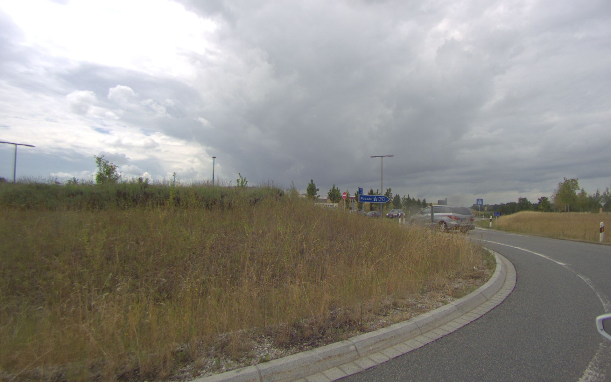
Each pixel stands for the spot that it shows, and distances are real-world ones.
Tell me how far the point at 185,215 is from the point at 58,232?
2520 millimetres

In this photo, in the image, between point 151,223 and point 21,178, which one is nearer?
point 151,223

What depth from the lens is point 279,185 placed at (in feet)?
43.2

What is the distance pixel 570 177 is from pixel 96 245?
57.3 m

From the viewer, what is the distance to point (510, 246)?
10.8 meters

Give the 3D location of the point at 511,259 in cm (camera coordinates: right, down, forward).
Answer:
(543, 169, 836)

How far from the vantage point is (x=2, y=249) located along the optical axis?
197 inches

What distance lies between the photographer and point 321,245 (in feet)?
23.5

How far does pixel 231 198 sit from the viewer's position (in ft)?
31.8

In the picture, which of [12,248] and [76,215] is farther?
[76,215]

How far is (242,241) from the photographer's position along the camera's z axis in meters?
6.14

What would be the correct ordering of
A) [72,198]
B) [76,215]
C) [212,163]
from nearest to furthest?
[76,215] < [72,198] < [212,163]

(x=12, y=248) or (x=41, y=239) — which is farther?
(x=41, y=239)

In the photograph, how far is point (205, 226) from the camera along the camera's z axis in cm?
667

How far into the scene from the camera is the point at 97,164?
11.7m

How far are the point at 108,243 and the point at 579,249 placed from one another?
13856 millimetres

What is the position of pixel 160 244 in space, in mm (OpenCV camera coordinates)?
(-2768, 915, 5882)

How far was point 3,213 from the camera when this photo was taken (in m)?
6.98

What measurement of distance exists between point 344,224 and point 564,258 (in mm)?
6197

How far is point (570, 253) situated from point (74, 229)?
1320 centimetres

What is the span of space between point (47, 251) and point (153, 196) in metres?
4.05

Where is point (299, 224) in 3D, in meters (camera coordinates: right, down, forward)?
(-0.22, 0.81, 8.36)

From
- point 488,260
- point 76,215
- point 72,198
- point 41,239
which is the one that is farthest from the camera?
point 72,198
